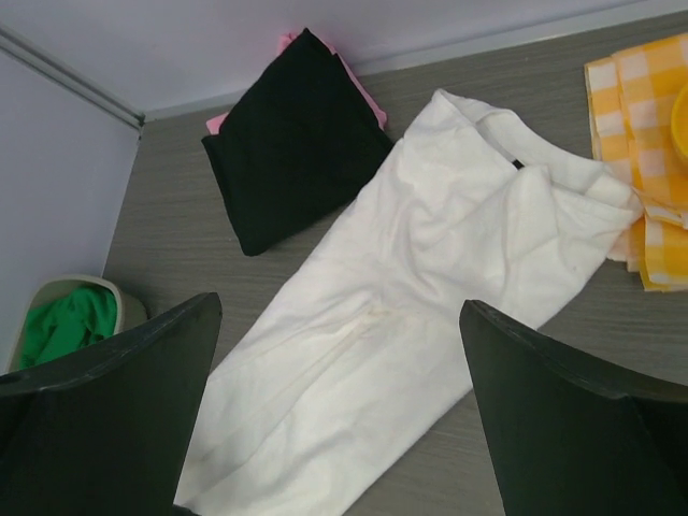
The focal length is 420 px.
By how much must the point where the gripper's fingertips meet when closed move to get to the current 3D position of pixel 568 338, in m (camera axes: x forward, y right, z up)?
(0.216, 0.197, -0.053)

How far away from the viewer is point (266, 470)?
468mm

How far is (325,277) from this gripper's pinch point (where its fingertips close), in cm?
34.4

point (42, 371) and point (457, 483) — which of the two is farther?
point (457, 483)

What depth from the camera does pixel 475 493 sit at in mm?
367

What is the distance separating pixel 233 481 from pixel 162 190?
46.2 cm

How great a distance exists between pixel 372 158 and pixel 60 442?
443mm

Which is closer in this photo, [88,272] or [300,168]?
[300,168]

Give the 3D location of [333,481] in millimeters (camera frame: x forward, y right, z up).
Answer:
(413, -12, -221)

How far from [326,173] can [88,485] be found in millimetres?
440

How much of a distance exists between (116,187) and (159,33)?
33.6 centimetres

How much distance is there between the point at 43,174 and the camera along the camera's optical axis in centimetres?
69.8

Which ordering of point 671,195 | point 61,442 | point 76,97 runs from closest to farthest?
point 61,442
point 671,195
point 76,97

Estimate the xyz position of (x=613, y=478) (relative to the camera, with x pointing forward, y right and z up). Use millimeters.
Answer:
(67, 43, -36)

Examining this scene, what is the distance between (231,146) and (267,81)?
94 millimetres

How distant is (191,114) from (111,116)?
0.194 metres

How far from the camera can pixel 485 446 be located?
1.226ft

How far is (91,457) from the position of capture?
0.248 ft

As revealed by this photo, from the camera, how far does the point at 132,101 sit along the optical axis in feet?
2.570

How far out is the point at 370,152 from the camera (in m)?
0.480

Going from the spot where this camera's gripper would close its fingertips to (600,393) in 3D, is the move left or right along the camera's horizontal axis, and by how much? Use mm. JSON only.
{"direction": "right", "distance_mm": 45}

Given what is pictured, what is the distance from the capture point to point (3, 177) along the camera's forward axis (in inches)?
25.63

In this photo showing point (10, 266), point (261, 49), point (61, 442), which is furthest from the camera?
point (10, 266)

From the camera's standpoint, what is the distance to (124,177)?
0.814m

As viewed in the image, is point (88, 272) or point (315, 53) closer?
point (315, 53)

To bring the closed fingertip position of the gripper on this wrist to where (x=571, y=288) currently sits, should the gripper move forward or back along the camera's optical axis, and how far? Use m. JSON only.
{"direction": "forward", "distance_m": 0.216}

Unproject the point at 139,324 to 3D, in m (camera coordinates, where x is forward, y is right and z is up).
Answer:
(0.601, -0.296, -0.096)
